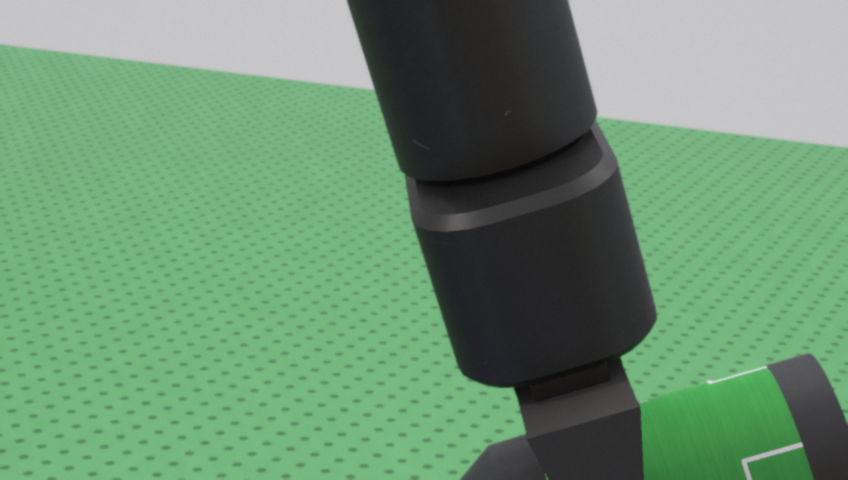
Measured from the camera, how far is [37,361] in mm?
3037

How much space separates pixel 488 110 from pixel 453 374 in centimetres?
256.5

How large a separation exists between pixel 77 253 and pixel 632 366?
1.300 meters

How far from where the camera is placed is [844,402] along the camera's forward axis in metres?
2.909

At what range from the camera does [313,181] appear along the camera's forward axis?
423.3cm

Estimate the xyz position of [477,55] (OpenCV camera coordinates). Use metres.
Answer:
(0.014, -0.050, 0.451)

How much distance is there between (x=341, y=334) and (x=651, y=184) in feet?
4.374

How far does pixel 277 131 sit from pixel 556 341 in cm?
431.0

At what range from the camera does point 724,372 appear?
303.5cm

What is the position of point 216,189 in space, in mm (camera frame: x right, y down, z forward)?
(-518, -126, 4149)

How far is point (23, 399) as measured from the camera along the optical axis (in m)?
2.869

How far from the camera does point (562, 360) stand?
18.20 inches

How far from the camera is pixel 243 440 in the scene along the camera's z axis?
8.926 feet

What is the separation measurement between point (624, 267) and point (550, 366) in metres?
0.034

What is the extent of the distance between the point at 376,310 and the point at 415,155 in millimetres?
2858

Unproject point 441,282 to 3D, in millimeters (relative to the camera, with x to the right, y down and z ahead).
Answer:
(5, 12, 463)

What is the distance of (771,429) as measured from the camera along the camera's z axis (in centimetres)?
50.9

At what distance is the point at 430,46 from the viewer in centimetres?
45.1
